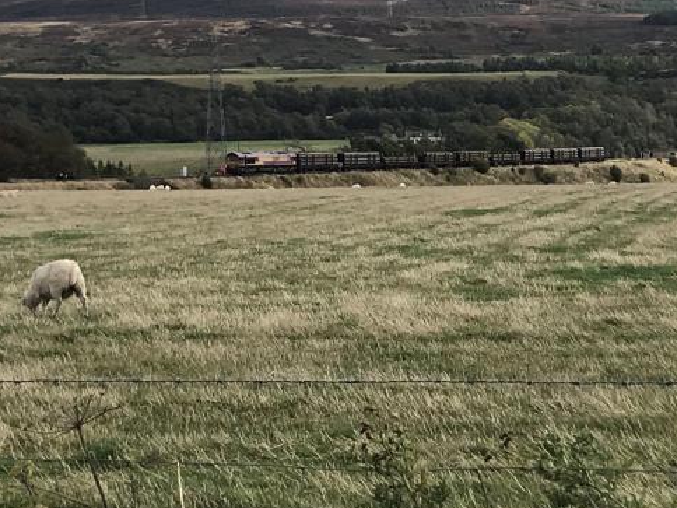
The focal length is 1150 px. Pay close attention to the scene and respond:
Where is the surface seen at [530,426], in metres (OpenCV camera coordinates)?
(1.67, 1.49, 9.94)

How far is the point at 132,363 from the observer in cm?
1369

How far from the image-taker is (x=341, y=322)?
1629 cm

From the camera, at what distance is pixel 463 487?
793 cm

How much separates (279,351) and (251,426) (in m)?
3.87

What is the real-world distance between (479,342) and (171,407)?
506cm

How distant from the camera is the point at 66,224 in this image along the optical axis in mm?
38213

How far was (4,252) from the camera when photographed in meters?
28.2

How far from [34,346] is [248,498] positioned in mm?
7604

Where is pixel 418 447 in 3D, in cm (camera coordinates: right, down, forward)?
(64, 153, 914)

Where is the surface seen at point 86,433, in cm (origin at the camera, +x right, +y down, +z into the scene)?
(-216, 153, 1001)

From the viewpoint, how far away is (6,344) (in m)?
15.0

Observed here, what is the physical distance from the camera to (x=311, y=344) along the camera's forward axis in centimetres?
1463

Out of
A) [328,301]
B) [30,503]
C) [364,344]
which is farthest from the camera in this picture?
[328,301]

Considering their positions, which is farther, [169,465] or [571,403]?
[571,403]

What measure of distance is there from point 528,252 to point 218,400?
16068 millimetres

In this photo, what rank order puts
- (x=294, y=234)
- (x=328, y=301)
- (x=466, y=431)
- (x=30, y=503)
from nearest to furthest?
(x=30, y=503) < (x=466, y=431) < (x=328, y=301) < (x=294, y=234)

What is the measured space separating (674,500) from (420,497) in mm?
2567

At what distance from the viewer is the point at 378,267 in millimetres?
23624

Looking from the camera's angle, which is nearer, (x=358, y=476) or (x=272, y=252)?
(x=358, y=476)

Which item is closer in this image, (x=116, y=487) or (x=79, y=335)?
(x=116, y=487)

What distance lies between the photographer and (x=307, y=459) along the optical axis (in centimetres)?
919

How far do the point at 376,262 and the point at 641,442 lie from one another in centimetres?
1556
